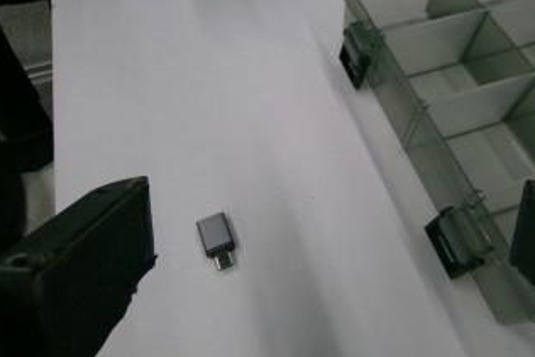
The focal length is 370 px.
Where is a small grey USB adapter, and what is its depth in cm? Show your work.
Position in the image: (215, 234)
Endpoints: (209, 217), (226, 268)
Span in the image = √((226 - 209)² + (268 - 217)²) = 54 px
Physical span ≈ 2.6 cm
Distance = focal length × physical span / span in the image = 370 × 2.6 / 54 = 17.8 cm
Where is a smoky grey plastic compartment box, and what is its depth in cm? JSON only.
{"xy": [501, 61], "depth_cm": 20.0}
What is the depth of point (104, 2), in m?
0.273
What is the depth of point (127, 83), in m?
0.234
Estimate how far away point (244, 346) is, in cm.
16.0
